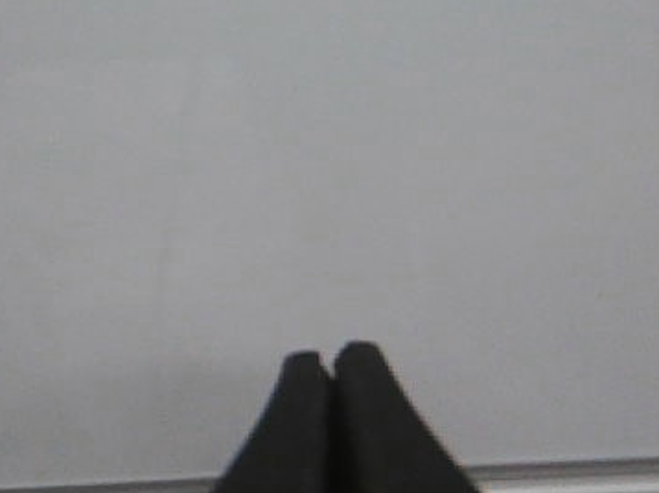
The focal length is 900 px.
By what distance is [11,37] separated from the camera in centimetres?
22.4

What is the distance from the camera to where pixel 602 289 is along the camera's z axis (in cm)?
25.8

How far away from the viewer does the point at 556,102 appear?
234 mm

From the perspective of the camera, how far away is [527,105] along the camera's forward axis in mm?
234

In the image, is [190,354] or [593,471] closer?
[190,354]

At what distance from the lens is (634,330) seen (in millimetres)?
264

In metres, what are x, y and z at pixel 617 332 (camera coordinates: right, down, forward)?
(0.083, 0.024, 0.264)

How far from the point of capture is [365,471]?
8.5 centimetres

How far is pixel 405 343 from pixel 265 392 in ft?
0.14

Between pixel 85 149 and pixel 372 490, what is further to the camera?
pixel 85 149

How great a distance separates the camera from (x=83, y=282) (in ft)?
0.83

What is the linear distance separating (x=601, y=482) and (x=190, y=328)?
0.441 feet

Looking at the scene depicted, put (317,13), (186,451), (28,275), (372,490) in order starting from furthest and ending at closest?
1. (186,451)
2. (28,275)
3. (317,13)
4. (372,490)

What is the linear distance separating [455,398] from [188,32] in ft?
0.43

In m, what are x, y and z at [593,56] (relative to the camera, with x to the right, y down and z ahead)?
(0.068, -0.049, 0.229)

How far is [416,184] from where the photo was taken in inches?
9.55

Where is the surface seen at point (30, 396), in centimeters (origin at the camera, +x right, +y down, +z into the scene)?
(-8.6, 4.3, 26.7)

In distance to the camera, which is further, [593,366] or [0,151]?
[593,366]

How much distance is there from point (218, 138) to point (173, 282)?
44 millimetres

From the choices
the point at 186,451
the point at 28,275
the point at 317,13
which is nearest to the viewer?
the point at 317,13

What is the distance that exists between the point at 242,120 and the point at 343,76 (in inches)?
1.14

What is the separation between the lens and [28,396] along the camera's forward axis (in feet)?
0.88

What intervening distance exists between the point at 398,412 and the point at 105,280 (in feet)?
0.56
